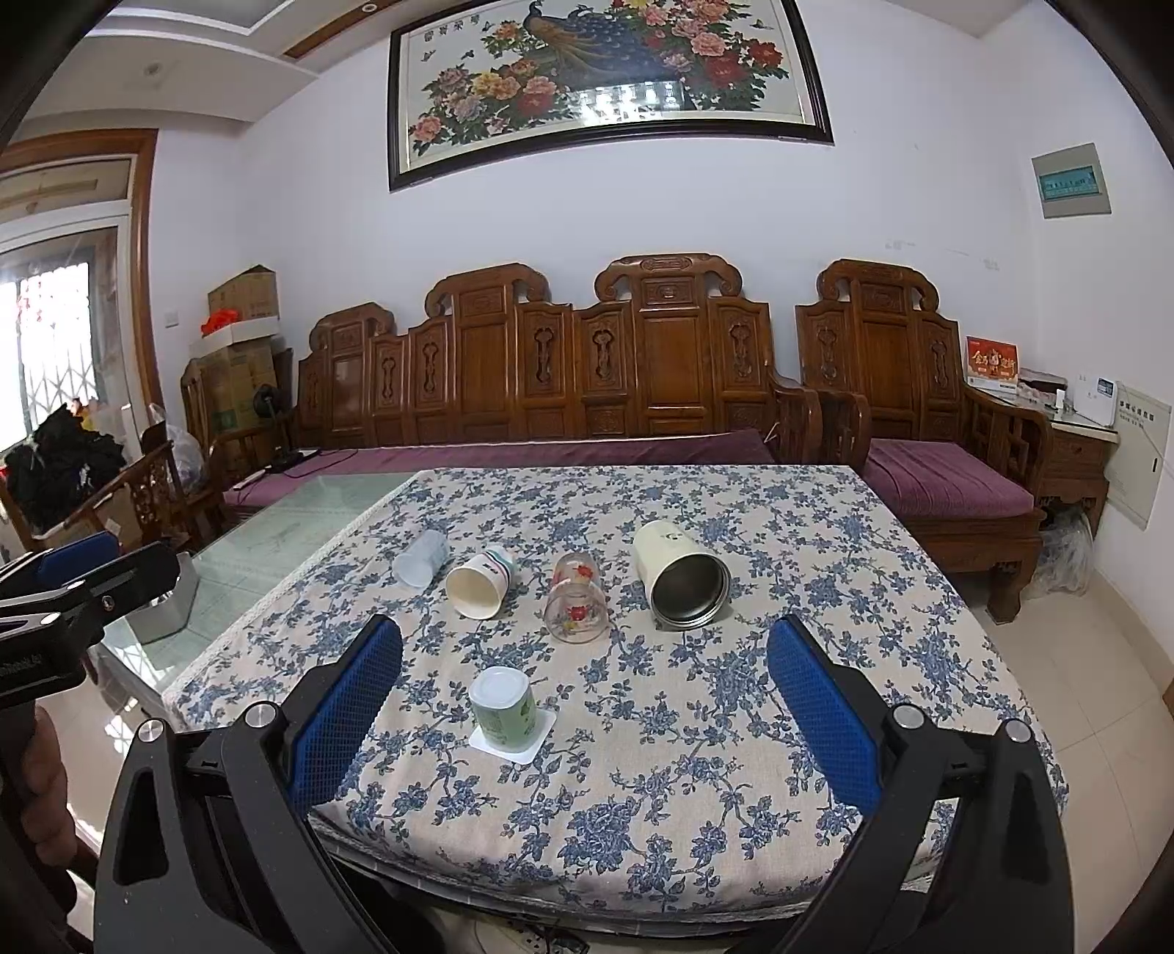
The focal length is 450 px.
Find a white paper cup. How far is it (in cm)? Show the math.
Position in the image: (478, 584)
Edges: (453, 604), (515, 565)
Size in the image = sqrt((515 - 453)^2 + (604 - 565)^2) = 73 px
True size ≈ 9.0 cm
Depth = focal length * true size / size in the image = 450 * 9.0 / 73 = 55.5 cm
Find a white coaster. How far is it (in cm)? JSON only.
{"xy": [544, 726], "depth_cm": 36.3}
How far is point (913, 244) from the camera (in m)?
1.177
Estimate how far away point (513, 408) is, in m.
1.669
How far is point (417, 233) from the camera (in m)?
1.597
